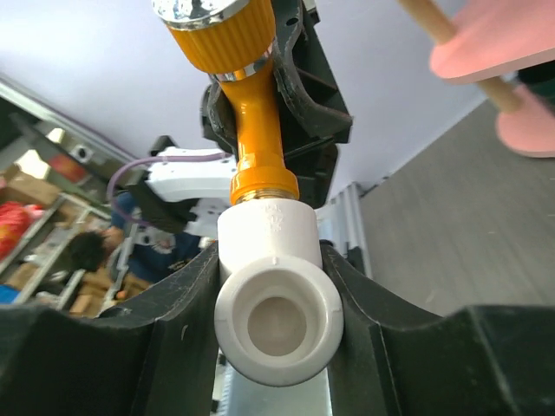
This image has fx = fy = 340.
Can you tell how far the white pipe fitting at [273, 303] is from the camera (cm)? Roughly 10.6 centimeters from the viewpoint.
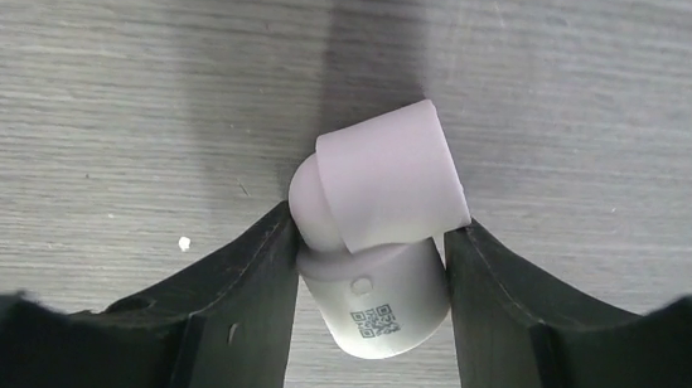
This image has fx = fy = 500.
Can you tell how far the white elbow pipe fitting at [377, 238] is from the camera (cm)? Roughly 12.7 centimeters from the viewpoint.
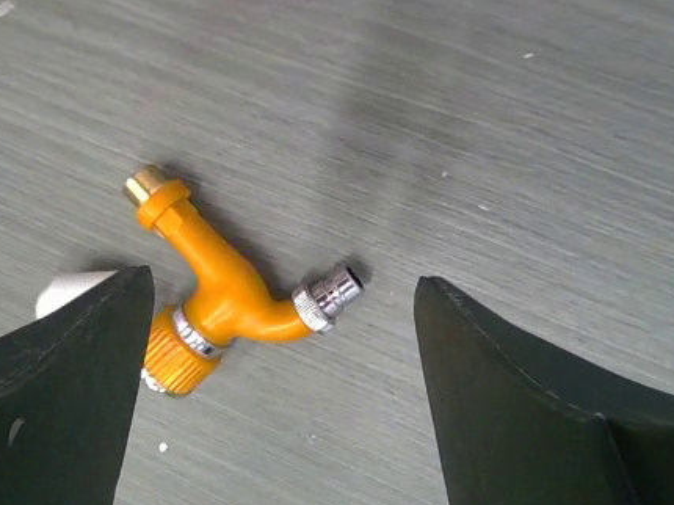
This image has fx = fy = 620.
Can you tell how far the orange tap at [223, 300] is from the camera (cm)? Roughly 27.1 centimeters from the viewpoint.
